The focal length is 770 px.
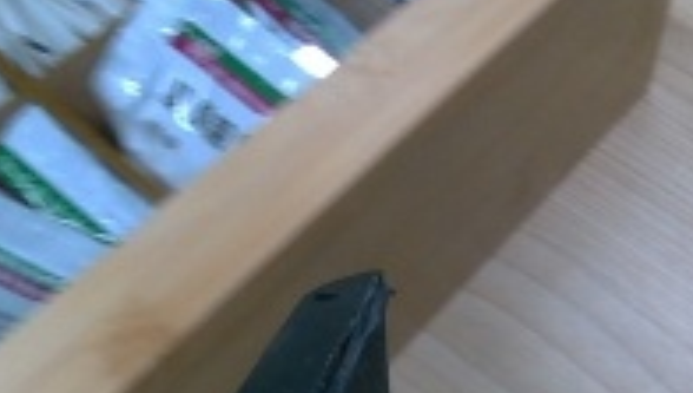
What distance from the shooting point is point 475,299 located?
22.7cm

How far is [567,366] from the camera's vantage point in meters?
0.210

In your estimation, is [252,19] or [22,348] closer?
[22,348]

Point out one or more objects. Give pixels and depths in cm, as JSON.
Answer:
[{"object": "box wall", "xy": [288, 221], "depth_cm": 14.7}]

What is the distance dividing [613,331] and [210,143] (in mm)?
121

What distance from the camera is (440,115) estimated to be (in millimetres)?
161

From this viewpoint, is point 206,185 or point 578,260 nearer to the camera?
point 206,185

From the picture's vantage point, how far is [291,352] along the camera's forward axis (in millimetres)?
80

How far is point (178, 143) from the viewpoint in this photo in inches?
7.44

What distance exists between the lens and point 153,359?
137mm

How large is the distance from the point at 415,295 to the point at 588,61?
79 millimetres

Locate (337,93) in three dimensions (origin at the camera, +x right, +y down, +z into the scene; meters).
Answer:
(-0.001, -0.021, 0.162)

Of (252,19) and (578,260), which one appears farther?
(578,260)

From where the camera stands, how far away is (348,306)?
88 millimetres

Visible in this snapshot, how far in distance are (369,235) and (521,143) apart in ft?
0.189

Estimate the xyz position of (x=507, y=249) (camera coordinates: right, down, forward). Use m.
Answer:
(0.050, 0.016, 0.233)

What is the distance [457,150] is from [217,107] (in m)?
0.055

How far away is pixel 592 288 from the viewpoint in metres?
0.221
